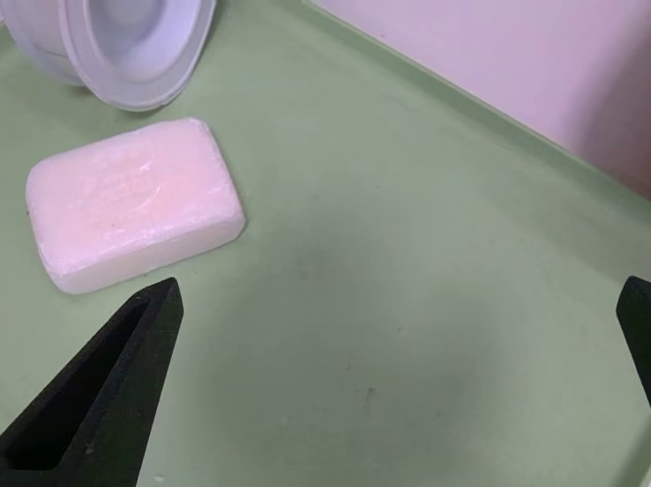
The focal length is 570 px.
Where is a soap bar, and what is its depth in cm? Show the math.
Location: (132, 203)
Edge pixels: (34, 237), (228, 171)
Size in pixels = sqrt((228 - 34)^2 + (237 - 171)^2) = 205 px
Physical size ≈ 8.5 cm
Depth = focal length * physical size / size in pixels = 570 * 8.5 / 205 = 23.6 cm
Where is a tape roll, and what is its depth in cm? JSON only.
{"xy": [120, 45], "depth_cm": 26.4}
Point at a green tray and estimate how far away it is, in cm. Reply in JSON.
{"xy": [396, 423], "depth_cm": 24.0}
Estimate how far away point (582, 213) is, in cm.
27.9
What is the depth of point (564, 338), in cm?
25.6
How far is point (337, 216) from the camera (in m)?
0.275
